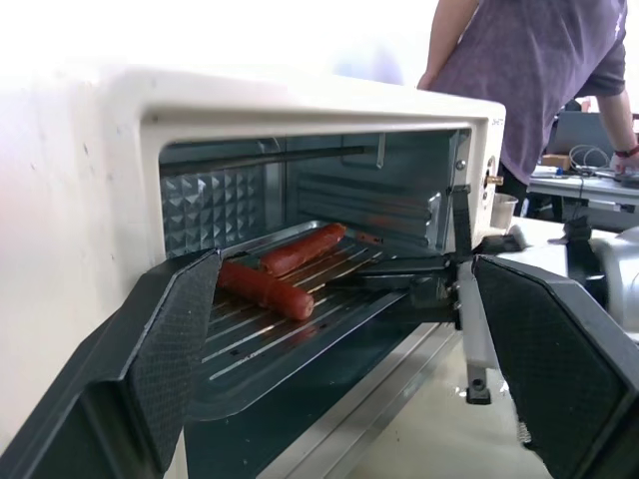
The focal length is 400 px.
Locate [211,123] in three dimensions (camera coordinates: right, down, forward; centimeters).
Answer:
(-3.1, -3.4, 11.4)

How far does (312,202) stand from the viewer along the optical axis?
469 millimetres

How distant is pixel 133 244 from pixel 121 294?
1.3 cm

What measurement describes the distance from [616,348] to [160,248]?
96 mm

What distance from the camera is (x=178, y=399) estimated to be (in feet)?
0.242

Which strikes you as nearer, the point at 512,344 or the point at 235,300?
the point at 512,344

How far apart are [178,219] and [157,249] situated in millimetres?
288

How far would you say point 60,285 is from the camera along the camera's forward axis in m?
0.100

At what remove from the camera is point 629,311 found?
0.641 ft

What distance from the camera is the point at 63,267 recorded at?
0.098 m

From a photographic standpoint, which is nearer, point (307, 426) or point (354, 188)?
point (307, 426)

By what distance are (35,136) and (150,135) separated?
0.086 ft

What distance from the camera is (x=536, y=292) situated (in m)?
0.077

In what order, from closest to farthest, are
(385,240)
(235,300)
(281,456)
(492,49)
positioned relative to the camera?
(281,456)
(235,300)
(385,240)
(492,49)

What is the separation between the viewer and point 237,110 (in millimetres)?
115

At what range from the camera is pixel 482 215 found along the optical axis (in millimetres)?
325

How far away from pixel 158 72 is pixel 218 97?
0.018 meters

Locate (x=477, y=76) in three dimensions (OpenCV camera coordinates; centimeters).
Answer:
(37.8, -39.4, 93.1)

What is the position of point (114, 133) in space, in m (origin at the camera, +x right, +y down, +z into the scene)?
(-0.048, -0.025, 0.091)

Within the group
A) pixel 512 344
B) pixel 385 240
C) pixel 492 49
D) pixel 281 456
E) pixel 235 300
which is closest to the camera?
pixel 512 344

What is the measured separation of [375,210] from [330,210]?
63 mm

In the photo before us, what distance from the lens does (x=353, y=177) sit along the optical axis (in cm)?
42.2
